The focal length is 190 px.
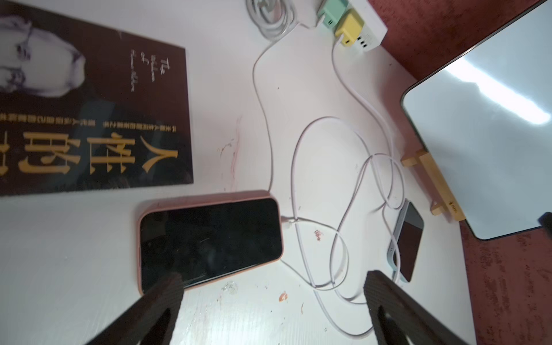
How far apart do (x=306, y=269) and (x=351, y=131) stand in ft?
0.835

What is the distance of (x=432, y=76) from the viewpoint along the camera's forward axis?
362 millimetres

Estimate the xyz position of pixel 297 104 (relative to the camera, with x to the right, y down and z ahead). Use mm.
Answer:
(38, -101, 317)

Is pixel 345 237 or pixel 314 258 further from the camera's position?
pixel 345 237

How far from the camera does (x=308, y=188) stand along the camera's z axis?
0.298m

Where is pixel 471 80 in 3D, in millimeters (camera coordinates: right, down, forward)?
(357, -154, 348)

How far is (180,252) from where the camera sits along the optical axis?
189mm

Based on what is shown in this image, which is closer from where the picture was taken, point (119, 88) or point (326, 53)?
point (119, 88)

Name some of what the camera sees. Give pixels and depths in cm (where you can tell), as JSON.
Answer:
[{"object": "white charging cable", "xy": [272, 163]}, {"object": "wooden stand", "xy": [435, 180], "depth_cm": 42.7}, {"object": "pink-cased phone", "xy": [209, 239], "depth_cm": 20.4}]

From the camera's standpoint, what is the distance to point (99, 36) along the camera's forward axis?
17.9 cm

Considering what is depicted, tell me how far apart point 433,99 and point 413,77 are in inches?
11.13

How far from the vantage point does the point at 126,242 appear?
6.93 inches

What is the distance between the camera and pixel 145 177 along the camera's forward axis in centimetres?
18.1

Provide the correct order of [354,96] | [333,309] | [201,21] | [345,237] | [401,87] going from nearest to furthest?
[201,21] → [333,309] → [345,237] → [354,96] → [401,87]

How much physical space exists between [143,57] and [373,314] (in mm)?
269

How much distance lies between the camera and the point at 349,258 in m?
0.309

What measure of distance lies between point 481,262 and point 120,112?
901 mm

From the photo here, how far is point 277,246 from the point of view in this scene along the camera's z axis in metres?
0.242
